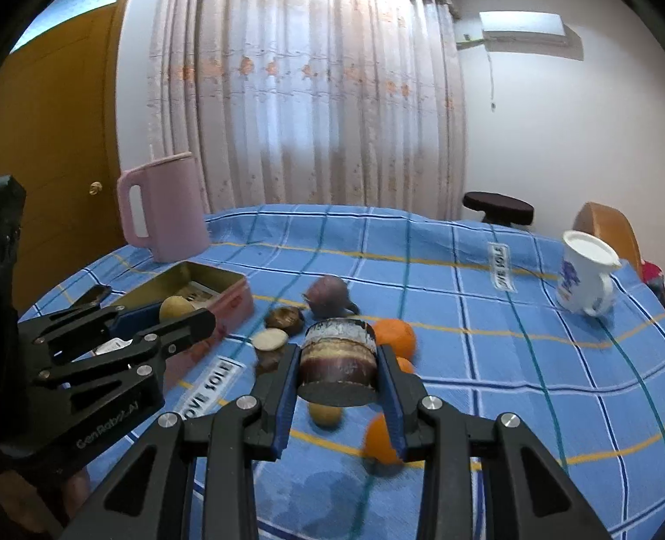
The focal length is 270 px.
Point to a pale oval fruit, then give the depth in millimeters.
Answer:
(270, 341), 231 millimeters

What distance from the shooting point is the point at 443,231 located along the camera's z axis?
41.2 cm

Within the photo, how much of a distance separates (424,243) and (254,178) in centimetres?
95.1

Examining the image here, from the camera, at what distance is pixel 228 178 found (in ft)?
3.483

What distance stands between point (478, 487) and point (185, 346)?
0.197 meters

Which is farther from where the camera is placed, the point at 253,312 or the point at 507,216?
the point at 507,216

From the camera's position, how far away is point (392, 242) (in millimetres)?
438

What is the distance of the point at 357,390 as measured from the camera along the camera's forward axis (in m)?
0.096

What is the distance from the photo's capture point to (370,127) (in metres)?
1.432

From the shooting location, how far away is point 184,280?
371mm

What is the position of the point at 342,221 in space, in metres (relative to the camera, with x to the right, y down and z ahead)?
(0.018, -0.088, 0.482)

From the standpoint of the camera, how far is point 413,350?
0.223m

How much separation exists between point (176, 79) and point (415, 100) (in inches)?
63.03

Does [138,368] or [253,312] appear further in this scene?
[253,312]

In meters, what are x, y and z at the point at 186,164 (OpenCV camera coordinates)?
(-0.290, -0.212, 0.446)

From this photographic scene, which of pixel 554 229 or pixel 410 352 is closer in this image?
pixel 410 352

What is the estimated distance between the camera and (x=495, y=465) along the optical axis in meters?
0.048

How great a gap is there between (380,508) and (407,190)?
1.959 m
